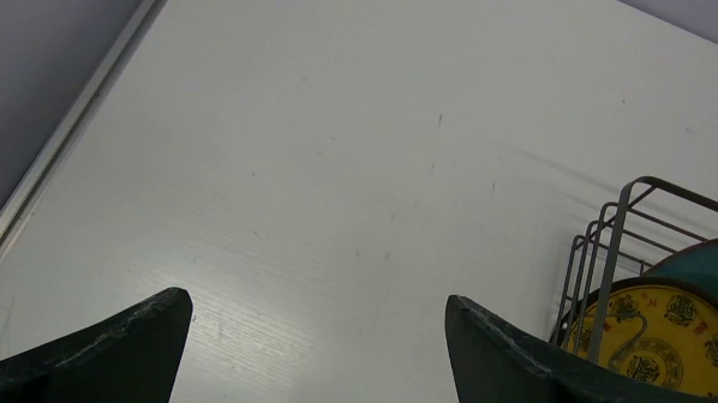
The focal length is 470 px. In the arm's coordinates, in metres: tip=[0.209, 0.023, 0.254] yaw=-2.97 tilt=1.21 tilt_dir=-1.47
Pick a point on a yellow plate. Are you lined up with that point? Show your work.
Yellow plate: pixel (674, 356)
Where the gripper would land if lowered vertically: (271, 365)
Offset right in the image ≈ 0.289 m
Offset up in the image ≈ 0.005 m
Image right, in the arm's axes = (cos(yaw), sin(yaw)) = (cos(-2.97), sin(-2.97)) = (-0.985, -0.171)
Image up, in the arm's axes = (-sin(yaw), cos(yaw)) = (0.171, -0.985)
Move = offset right × image right + offset up × image up = 0.289 × (-0.985, -0.171) + 0.005 × (0.171, -0.985) = (-0.284, -0.054) m
New position = tip + move = (0.209, 0.023) + (-0.284, -0.054) = (-0.075, -0.031) m
Distance to move = √((-0.284)² + (-0.054)²) = 0.289 m
Lined up (within 0.02 m)? 0.289 ≥ 0.02, so no
